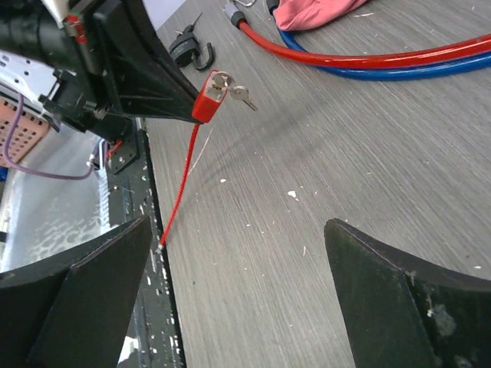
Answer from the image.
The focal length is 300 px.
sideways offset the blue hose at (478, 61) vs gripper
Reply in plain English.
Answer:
The side-to-side move that centers the gripper on the blue hose at (478, 61) is 21.1 cm right.
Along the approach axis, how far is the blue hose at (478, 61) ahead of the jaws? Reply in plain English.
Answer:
To be level with the blue hose at (478, 61), the gripper must still advance 17.2 cm.
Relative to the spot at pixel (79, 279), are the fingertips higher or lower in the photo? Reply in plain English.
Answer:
The fingertips are higher in the photo.
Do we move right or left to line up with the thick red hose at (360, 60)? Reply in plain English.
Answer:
Relative to my fingers, the thick red hose at (360, 60) is on my right.
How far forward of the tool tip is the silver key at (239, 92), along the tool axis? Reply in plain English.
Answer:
The remaining forward travel before the fingers are even with the silver key at (239, 92) is 14.0 cm.
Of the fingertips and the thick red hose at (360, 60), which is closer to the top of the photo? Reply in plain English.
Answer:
The thick red hose at (360, 60) is closer to the top edge than the fingertips.
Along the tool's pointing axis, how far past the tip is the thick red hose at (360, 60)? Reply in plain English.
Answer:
Projected onto the approach axis, the distance from the fingertips to the thick red hose at (360, 60) comes to 22.4 cm.
